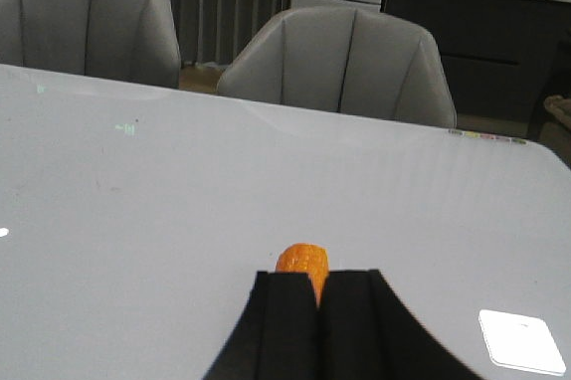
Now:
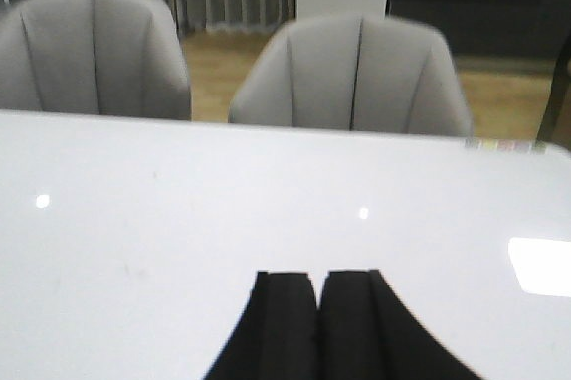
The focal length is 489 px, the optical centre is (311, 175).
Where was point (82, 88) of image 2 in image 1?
[69, 59]
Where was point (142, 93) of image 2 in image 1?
[131, 68]
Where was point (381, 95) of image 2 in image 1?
[369, 85]
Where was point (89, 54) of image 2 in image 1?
[81, 27]
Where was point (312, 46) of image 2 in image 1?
[306, 33]
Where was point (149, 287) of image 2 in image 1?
[123, 193]
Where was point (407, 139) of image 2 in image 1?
[393, 120]
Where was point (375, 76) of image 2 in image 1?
[365, 67]
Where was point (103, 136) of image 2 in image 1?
[88, 84]
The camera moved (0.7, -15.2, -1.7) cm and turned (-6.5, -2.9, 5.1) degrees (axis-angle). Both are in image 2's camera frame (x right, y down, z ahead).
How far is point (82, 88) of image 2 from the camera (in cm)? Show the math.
In image 1: (69, 59)
Lens distortion: small
With the camera's turn undone = (69, 59) rotated by (6.5, 2.9, -5.1) degrees = (80, 24)
Parallax in y = 24 − 88 = -64 px
Pixels from centre = 24 − 175 = -151 px
Depth = (focal length × move down − pixels from centre × move ahead) / parallax = (489 × (-15.2) − (-151) × (-1.7)) / (-64) = (-7432.8 − 256.7) / (-64) = -7689.5 / (-64) = 120.1 cm
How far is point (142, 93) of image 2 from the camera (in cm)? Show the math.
In image 1: (131, 68)
Lens distortion: small
With the camera's turn undone = (131, 68) rotated by (6.5, 2.9, -5.1) degrees = (142, 26)
Parallax in y = 26 − 93 = -67 px
Pixels from centre = 26 − 175 = -149 px
Depth = (focal length × move down − pixels from centre × move ahead) / parallax = (489 × (-15.2) − (-149) × (-1.7)) / (-67) = (-7432.8 − 253.3) / (-67) = -7686.1 / (-67) = 114.7 cm
